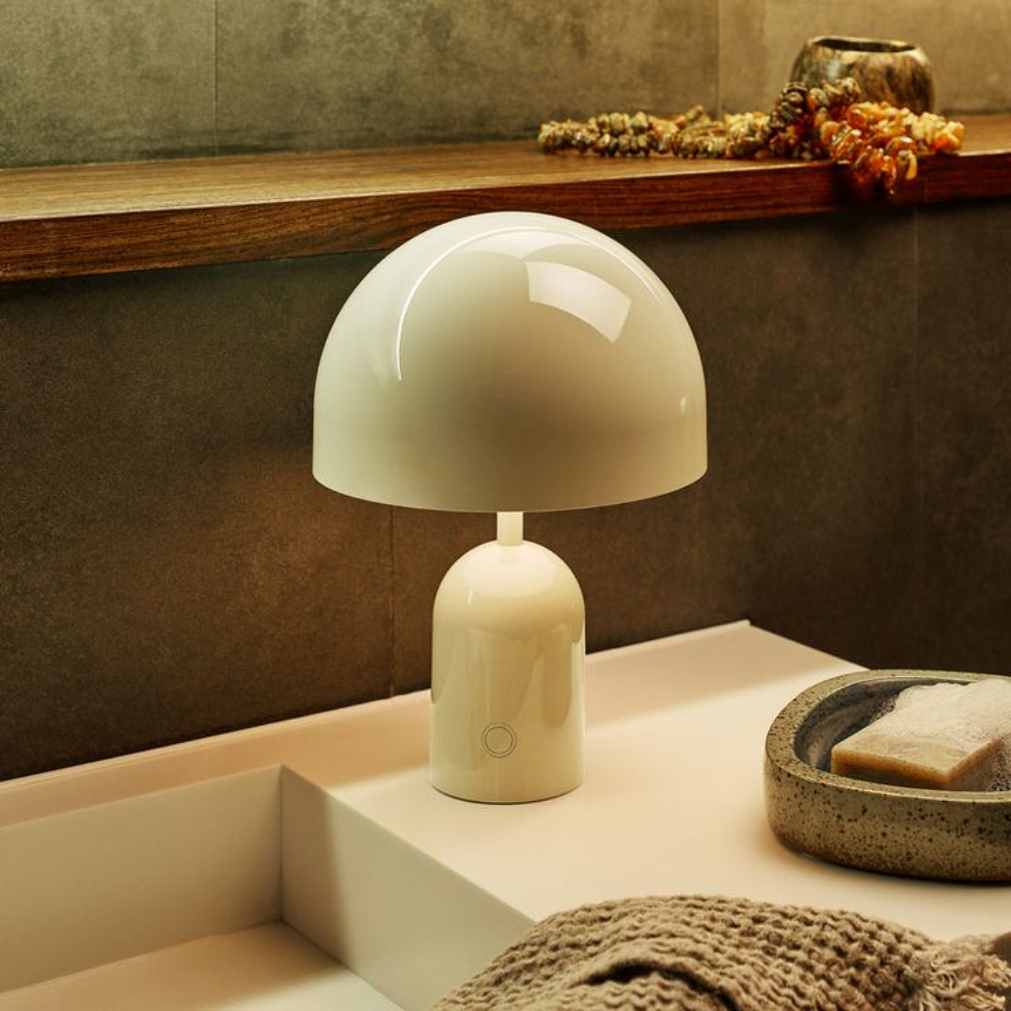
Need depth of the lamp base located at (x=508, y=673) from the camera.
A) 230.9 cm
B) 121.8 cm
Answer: B
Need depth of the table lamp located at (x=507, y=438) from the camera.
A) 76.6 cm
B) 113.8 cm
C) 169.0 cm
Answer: B
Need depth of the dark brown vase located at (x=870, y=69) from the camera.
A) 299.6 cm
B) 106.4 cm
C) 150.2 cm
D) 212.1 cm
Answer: C
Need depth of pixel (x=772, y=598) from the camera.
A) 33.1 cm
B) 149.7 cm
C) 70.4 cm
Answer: B
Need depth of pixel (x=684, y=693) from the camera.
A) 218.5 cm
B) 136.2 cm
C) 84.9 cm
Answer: B
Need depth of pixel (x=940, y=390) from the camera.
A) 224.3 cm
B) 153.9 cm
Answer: B
